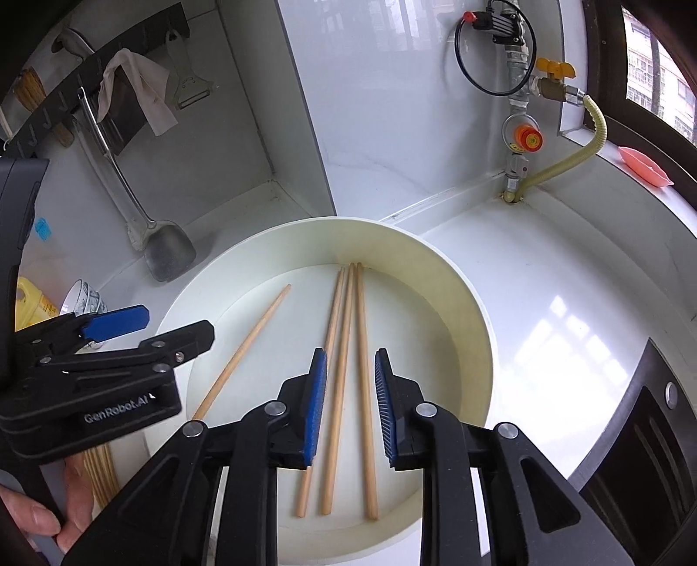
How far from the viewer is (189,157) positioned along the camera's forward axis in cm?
35.5

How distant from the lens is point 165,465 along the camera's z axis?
0.049 m

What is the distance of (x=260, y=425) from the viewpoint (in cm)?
6.8

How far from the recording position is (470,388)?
0.575 ft

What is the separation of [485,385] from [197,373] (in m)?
0.266

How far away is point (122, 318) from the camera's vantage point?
140mm

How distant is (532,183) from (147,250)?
1.984 feet

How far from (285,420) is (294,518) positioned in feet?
0.493

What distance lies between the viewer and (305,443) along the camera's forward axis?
0.067 meters

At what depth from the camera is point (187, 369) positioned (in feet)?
0.797

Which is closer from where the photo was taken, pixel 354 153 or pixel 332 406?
pixel 332 406

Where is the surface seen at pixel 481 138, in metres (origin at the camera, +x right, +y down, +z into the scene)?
(0.185, -0.224, 0.295)

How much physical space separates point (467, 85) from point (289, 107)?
8.44 inches

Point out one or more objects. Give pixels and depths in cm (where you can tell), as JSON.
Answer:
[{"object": "yellow bottle", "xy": [31, 305]}, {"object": "round cream basin", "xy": [475, 305], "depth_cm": 17.6}, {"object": "metal spatula", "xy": [168, 253], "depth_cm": 36.0}]

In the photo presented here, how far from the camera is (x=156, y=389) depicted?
0.263 ft

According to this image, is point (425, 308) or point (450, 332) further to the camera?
point (425, 308)

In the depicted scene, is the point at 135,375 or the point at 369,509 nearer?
the point at 135,375

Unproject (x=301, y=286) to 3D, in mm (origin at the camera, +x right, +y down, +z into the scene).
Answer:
(-53, -12, 290)
